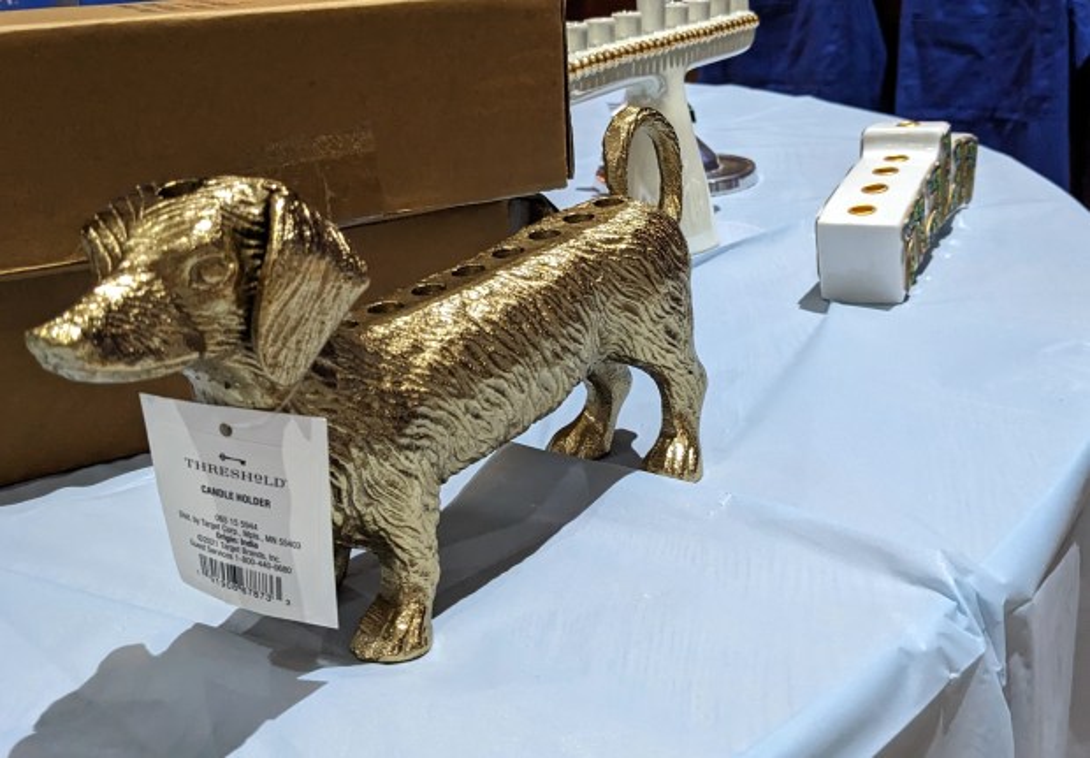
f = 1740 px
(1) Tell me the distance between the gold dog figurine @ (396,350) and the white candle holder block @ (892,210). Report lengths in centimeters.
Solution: Just about 35.6 centimeters.
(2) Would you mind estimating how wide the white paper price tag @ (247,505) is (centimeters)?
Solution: Somewhere near 5.7 centimeters.
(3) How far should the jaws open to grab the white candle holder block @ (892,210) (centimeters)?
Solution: 5.6 centimeters
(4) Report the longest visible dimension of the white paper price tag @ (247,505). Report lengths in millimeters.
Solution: It measures roughly 84 millimeters.
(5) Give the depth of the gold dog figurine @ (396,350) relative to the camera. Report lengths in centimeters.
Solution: Roughly 57.2 centimeters from the viewpoint.
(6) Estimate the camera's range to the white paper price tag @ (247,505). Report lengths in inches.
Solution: Close to 21.9 inches.
